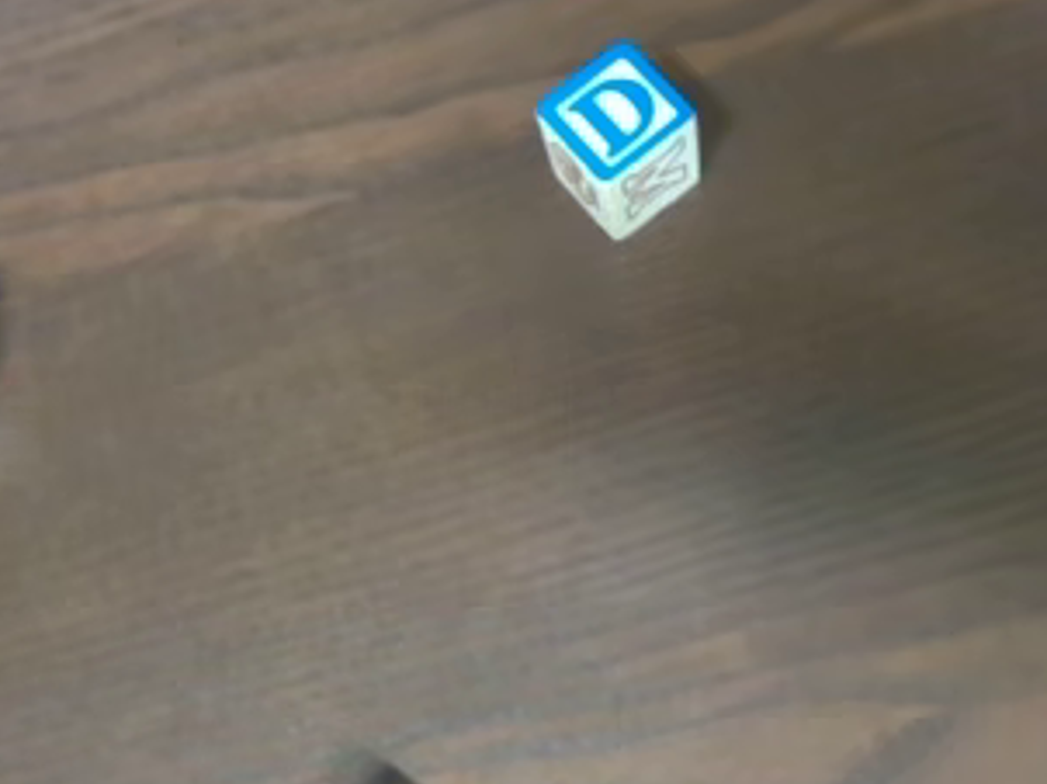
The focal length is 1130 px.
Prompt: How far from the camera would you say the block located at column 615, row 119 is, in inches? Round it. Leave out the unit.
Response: 11

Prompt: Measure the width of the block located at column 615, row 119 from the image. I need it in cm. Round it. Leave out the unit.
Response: 3

